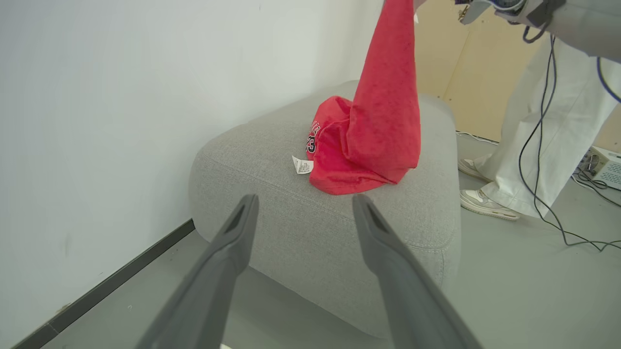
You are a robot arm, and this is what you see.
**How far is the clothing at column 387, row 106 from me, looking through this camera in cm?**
33

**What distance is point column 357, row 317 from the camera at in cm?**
41

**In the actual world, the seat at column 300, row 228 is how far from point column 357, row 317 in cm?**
19

